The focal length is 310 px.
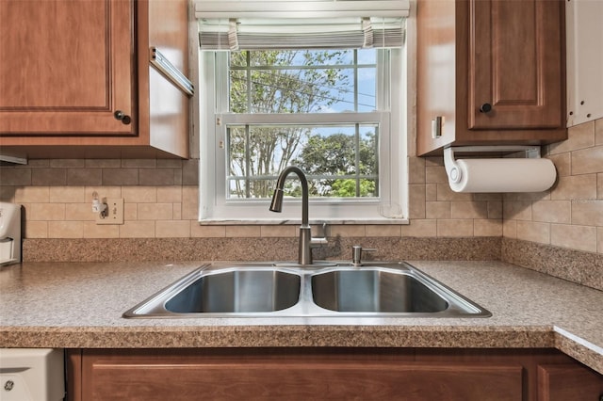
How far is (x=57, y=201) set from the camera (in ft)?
4.35

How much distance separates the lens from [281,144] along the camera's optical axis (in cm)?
148

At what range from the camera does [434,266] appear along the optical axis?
1170 mm

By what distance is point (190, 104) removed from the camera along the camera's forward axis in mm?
1345

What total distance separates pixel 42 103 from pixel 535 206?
170cm

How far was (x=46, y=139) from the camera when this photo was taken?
1002 mm

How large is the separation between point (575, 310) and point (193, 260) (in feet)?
4.04

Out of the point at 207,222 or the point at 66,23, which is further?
the point at 207,222

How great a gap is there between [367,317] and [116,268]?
3.18 feet

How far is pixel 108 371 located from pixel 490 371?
0.80m

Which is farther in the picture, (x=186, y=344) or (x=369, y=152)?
(x=369, y=152)

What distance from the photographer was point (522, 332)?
2.04 feet

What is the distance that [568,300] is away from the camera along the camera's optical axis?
778mm

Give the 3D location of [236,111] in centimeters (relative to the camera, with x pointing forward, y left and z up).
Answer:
(149, 31, 43)

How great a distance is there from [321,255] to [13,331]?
95 cm

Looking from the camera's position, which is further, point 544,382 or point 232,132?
point 232,132

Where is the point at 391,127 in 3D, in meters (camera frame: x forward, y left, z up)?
(1.43, -0.42, 0.34)

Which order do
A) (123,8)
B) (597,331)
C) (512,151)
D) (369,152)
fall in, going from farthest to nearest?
(369,152), (512,151), (123,8), (597,331)

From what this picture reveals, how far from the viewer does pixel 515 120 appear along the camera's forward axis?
0.96m

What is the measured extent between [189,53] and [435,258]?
53.5 inches

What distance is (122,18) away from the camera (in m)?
0.96

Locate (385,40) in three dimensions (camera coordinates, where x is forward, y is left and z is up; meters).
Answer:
(1.34, -0.36, 0.69)

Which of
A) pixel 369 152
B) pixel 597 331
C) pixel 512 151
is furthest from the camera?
pixel 369 152
